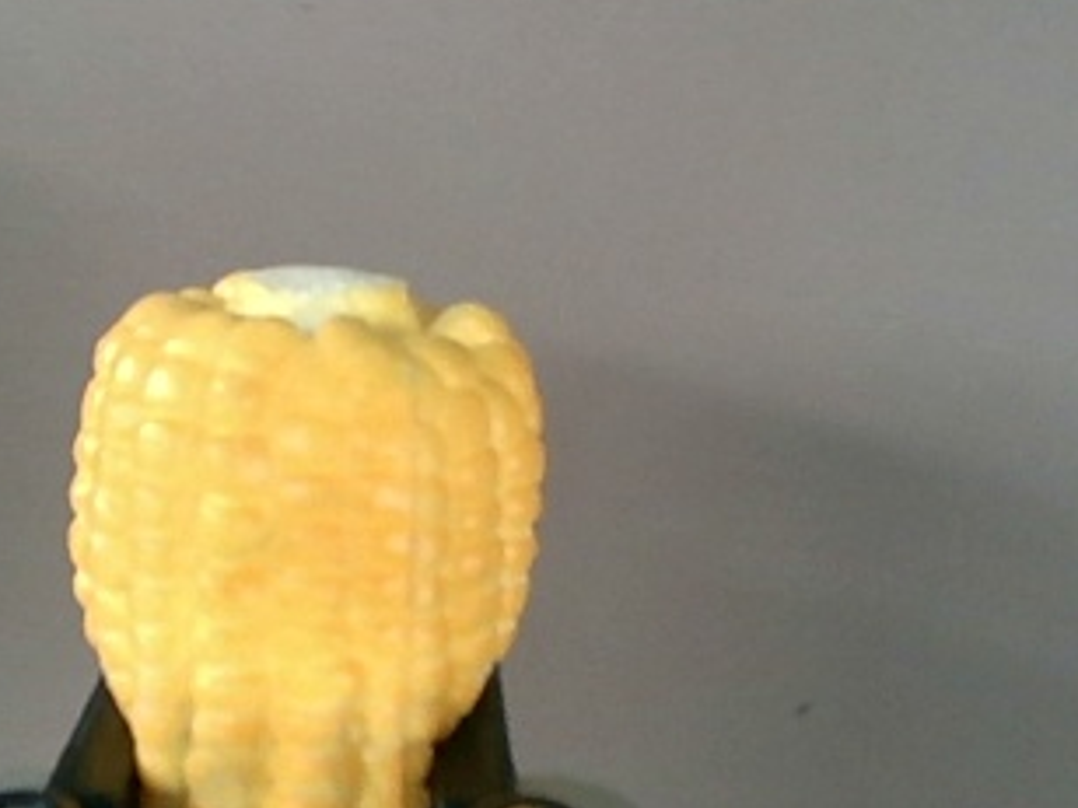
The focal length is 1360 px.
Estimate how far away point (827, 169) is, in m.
0.32
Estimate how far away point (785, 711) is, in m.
0.34
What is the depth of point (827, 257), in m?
0.32
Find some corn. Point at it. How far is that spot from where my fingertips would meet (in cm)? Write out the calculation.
Where the fingertips would meet: at (311, 725), depth ≈ 16.4 cm
Corn: at (306, 543), depth ≈ 12.7 cm
Ahead = object depth − fingertip depth = 12.7 − 16.4 = -3.7 cm
Right of the fingertips ≈ 0.2 cm
Down from the fingertips ≈ -3.0 cm
Straight-line distance = √(ahead² + right² + down²) = √((-3.7)² + 0.2² + (-3.0)²) = 4.8 cm
